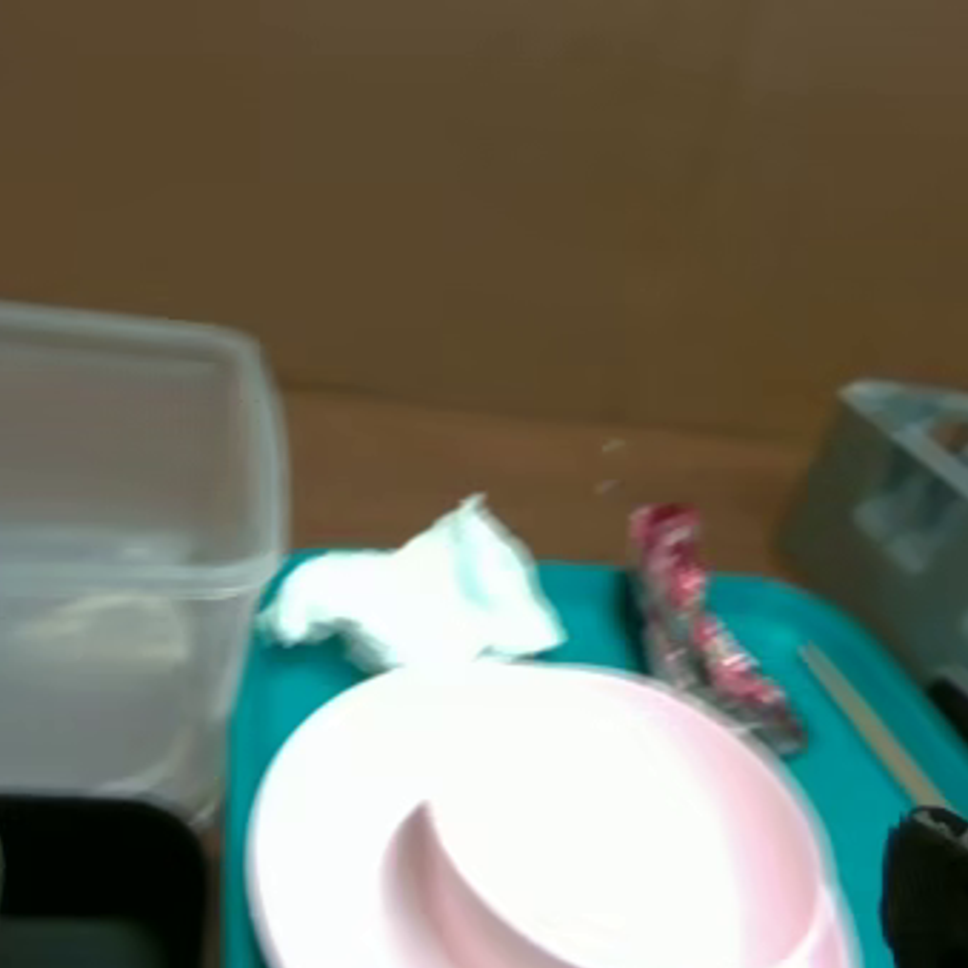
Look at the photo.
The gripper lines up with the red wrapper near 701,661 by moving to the right.
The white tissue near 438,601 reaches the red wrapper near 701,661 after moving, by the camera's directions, 11.1 centimetres to the right, 2.5 centimetres down and 0.4 centimetres back.
